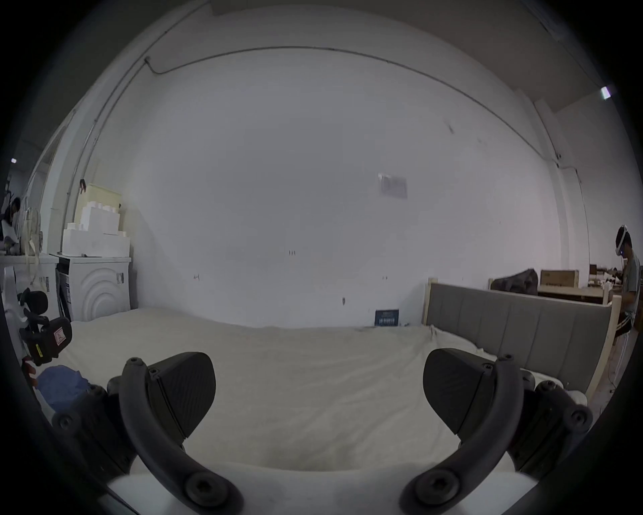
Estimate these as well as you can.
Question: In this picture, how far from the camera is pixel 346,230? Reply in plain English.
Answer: The z-distance from the camera to pixel 346,230 is 120 cm.

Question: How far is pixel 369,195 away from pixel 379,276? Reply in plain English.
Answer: The segment joining pixel 369,195 and pixel 379,276 has a length of 54 cm.

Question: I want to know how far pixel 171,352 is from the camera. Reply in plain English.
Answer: The estimated depth of pixel 171,352 from the camera is 54 cm.

